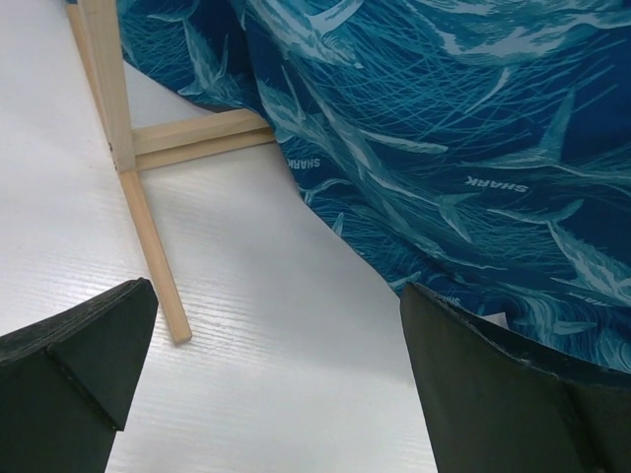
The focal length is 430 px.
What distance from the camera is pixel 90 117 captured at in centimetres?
32.0

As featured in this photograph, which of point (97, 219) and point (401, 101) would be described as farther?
point (97, 219)

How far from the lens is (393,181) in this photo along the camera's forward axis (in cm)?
23.9

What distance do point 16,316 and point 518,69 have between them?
1.013 ft

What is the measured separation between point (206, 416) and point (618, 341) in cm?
26.1

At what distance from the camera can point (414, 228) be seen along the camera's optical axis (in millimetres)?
291

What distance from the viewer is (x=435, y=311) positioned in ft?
0.375

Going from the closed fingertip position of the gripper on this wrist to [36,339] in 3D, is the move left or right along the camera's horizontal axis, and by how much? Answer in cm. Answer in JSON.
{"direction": "left", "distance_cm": 4.5}

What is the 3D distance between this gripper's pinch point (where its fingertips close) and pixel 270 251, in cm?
18.8

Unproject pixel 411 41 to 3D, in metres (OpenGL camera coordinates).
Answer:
(0.042, 0.085, -0.190)

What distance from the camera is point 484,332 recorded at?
0.318 feet

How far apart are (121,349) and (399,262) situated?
275mm

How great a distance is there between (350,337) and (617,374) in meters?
0.271

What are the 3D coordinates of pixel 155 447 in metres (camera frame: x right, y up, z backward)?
(-0.104, -0.137, -0.268)

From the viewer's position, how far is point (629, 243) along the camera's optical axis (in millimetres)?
187

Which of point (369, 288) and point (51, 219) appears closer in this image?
point (51, 219)

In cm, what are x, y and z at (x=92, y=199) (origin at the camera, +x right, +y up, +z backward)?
(-16.3, 2.7, -30.2)

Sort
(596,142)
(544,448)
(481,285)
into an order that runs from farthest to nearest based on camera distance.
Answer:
(481,285), (596,142), (544,448)

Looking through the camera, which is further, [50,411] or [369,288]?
[369,288]

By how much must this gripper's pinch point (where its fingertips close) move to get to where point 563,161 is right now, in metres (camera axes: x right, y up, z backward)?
(0.101, 0.045, -0.007)

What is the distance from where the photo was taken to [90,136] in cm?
31.6

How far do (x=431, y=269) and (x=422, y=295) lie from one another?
0.817 ft

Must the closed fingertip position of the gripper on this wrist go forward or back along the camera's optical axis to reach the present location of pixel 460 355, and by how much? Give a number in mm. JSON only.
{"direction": "back", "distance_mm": 52}

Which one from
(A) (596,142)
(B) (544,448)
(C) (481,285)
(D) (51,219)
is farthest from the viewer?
(C) (481,285)

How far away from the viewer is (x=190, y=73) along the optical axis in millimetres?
348

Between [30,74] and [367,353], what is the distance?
1.109ft

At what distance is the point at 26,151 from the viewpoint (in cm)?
29.7
